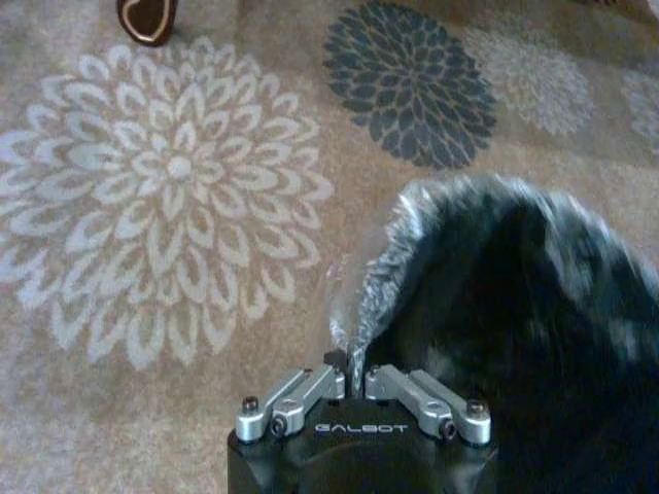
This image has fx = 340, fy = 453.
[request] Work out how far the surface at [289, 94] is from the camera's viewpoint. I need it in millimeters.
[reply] 579 mm
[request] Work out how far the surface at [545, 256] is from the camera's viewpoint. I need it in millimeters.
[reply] 223 mm
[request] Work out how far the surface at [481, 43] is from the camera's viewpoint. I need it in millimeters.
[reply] 778 mm
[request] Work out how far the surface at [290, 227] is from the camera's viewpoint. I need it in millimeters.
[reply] 481 mm
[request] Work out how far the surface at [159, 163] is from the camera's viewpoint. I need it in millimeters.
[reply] 471 mm
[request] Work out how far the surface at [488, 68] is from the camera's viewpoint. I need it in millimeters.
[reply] 746 mm
